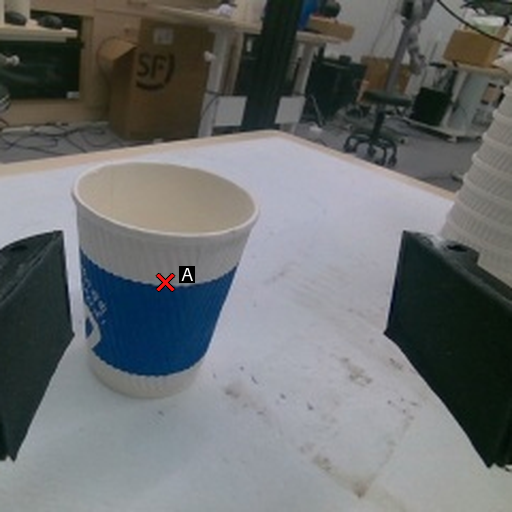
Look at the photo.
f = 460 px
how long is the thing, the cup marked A 11 centimeters
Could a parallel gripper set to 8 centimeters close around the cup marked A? yep
